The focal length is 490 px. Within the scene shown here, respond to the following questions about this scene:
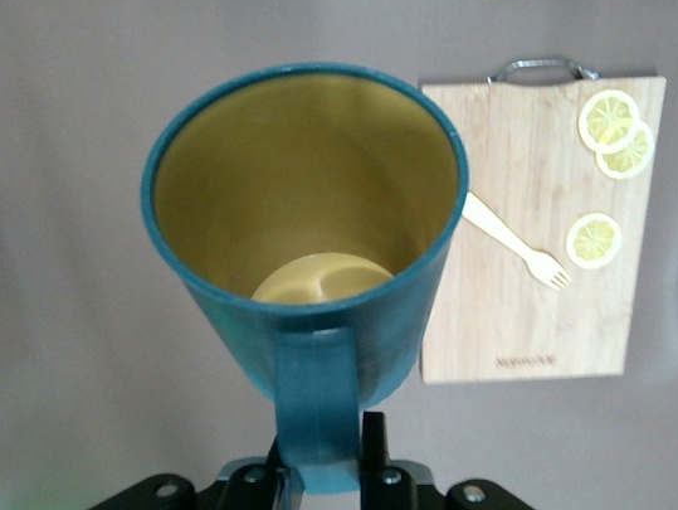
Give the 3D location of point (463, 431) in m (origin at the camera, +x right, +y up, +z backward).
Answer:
(0.156, -0.221, -0.595)

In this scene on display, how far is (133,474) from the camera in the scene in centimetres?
63.0

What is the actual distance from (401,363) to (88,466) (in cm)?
63.2

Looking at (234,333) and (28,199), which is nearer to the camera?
(234,333)

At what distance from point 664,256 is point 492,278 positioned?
7.69 inches

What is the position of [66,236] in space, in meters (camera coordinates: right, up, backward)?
(-0.295, 0.020, -0.541)

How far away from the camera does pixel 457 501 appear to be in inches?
4.13

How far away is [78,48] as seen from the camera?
48.7cm

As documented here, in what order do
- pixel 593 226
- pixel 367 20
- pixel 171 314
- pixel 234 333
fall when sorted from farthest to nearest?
pixel 171 314
pixel 593 226
pixel 367 20
pixel 234 333

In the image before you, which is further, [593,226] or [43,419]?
[43,419]

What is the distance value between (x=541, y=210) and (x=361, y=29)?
0.842ft

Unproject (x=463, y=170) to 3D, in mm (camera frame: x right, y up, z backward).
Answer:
(31, 21, -122)

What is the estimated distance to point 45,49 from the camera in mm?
488

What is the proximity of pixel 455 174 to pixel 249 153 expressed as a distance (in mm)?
69

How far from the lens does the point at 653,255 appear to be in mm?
520

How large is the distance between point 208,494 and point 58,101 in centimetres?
50.3

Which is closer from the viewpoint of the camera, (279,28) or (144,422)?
(279,28)

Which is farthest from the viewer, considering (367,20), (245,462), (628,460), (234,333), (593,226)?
(628,460)

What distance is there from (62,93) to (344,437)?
1.702ft

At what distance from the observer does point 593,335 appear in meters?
0.544

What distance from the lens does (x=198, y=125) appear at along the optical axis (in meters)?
0.140

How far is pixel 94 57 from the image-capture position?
19.25 inches

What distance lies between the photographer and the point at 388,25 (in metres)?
0.472
